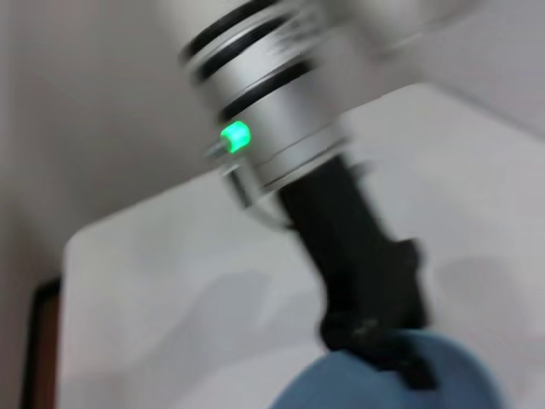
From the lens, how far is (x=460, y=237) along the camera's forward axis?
50.8cm

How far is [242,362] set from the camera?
0.469 m

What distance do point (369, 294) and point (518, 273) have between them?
0.742 feet

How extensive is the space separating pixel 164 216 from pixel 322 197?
475 mm

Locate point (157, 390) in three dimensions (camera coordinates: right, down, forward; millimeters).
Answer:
(-111, 170, 477)

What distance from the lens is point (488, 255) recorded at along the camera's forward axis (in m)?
0.479

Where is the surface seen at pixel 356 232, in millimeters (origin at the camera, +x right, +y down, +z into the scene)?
(44, 15, 289)

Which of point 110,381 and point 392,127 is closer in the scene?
point 110,381

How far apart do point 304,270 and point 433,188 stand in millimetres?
176

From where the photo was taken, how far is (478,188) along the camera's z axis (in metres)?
0.560

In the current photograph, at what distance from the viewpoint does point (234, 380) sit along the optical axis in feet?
1.500

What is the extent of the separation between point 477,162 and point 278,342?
314 mm

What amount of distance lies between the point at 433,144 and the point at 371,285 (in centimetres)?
41.4

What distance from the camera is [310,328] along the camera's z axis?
476 millimetres

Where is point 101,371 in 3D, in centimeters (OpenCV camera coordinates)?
(-17.6, 16.5, 52.0)

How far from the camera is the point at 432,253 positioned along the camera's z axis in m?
0.501

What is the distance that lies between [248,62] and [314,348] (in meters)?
0.280

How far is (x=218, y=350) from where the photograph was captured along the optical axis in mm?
490

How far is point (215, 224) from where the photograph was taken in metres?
0.663

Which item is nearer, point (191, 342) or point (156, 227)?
point (191, 342)
